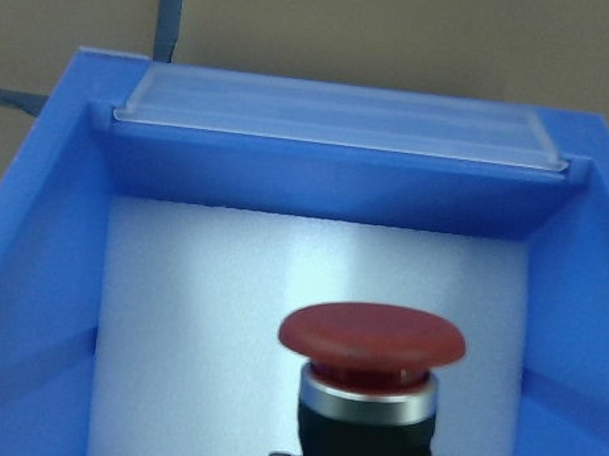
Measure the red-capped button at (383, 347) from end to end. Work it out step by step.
Real span ≈ 4.1 cm
Edge pixels: (280, 336), (462, 356)
Span in the image = √((462 - 280)² + (356 - 336)²) = 183 px
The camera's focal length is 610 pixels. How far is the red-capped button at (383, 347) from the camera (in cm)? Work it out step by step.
Distance = focal length × real span / span in the image = 610 × 4.1 / 183 = 13.7 cm
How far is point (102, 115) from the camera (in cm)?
20.7
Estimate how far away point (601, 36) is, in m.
0.284
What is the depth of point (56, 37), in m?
0.271
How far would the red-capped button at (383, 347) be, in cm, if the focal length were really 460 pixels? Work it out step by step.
Distance = focal length × real span / span in the image = 460 × 4.1 / 183 = 10.3 cm
